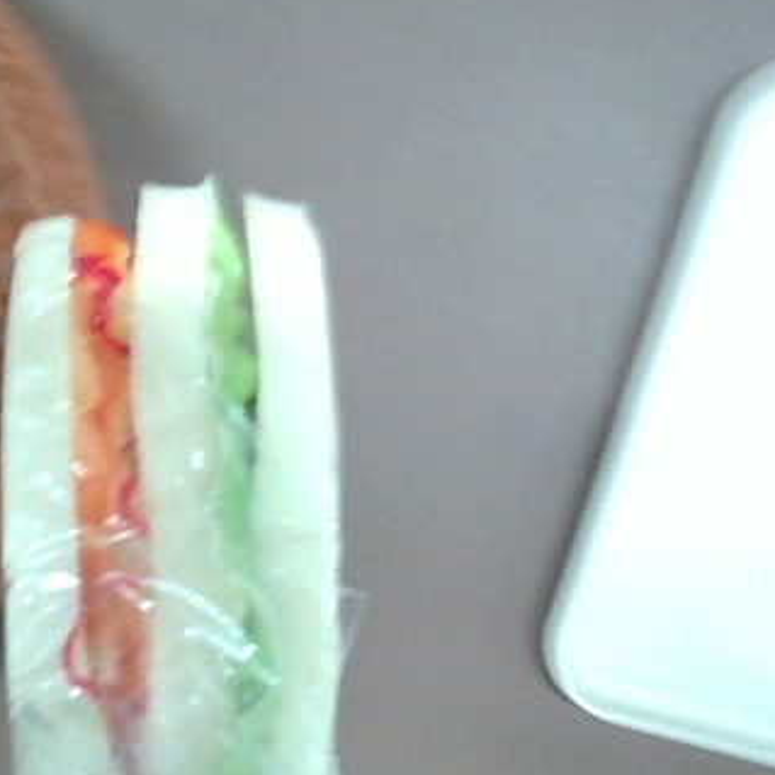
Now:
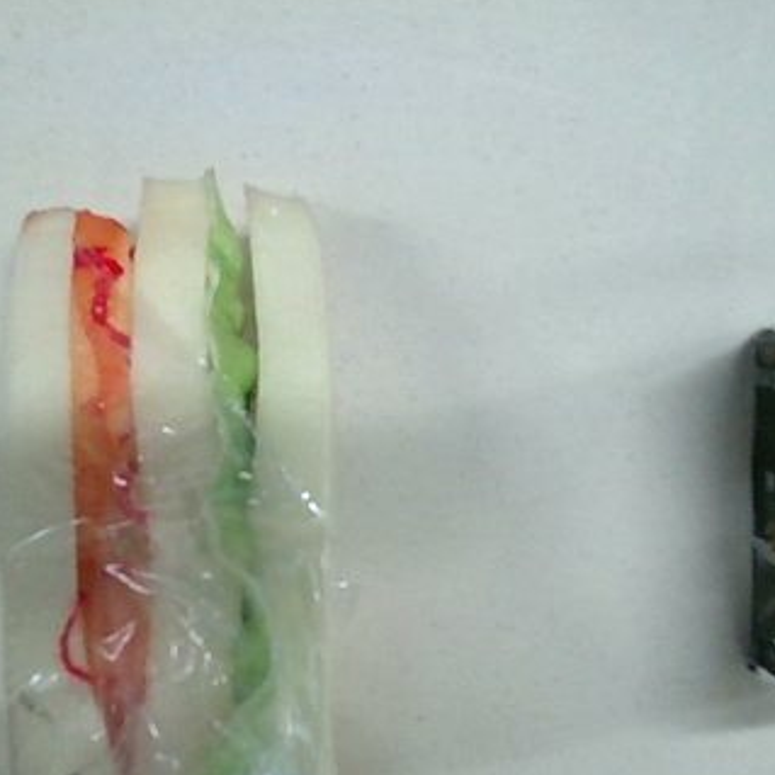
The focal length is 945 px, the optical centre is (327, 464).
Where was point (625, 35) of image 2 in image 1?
out of view
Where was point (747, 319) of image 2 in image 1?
out of view
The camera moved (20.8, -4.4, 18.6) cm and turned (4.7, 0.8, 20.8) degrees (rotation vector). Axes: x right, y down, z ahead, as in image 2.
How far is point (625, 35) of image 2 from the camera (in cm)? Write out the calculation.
Same point in image 1: out of view, so can't triangulate
Depth by eye ≈ 18.4 cm
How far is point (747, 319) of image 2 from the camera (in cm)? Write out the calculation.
Same point in image 1: out of view, so can't triangulate
Depth by eye ≈ 19.2 cm
